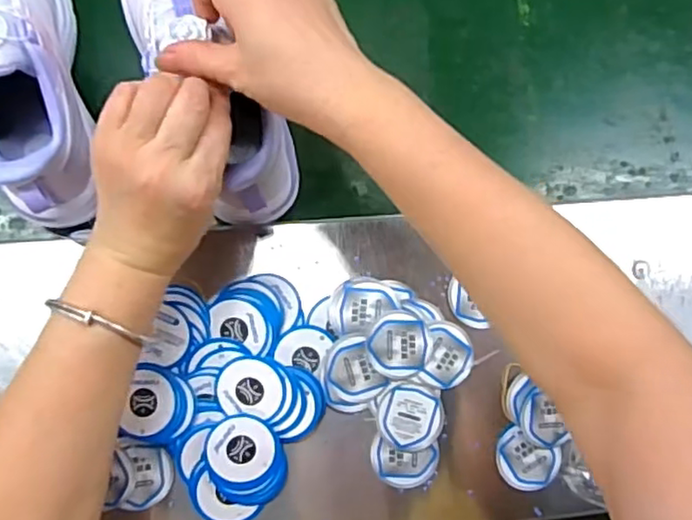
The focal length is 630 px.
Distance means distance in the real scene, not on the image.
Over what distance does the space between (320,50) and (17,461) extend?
0.27m

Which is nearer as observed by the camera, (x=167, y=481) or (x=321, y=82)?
(x=321, y=82)

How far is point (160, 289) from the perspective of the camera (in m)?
0.40

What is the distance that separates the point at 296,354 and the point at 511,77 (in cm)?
28.4

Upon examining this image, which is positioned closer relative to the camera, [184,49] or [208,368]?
[184,49]

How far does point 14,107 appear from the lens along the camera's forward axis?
47.0 cm

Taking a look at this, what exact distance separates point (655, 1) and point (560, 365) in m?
0.38

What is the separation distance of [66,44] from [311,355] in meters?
0.29

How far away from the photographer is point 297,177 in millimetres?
485

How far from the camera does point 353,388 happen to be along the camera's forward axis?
1.441ft

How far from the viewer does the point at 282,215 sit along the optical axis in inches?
19.25

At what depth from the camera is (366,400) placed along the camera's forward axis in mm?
440

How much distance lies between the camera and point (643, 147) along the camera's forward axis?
518 millimetres

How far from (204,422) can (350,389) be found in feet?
0.34

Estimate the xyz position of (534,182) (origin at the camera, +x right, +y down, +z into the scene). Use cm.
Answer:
(15.5, -6.1, 51.9)

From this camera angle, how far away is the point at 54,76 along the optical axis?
0.43m

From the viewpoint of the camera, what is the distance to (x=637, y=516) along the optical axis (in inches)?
10.18

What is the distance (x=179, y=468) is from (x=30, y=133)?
259 millimetres

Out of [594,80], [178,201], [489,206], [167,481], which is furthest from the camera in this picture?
[594,80]

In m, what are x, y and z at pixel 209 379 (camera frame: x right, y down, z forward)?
(-0.093, 0.084, 0.435)

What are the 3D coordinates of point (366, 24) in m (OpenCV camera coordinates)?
(0.018, -0.182, 0.527)

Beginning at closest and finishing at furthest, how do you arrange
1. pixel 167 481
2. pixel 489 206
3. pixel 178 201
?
pixel 489 206, pixel 178 201, pixel 167 481

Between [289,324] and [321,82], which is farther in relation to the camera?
[289,324]
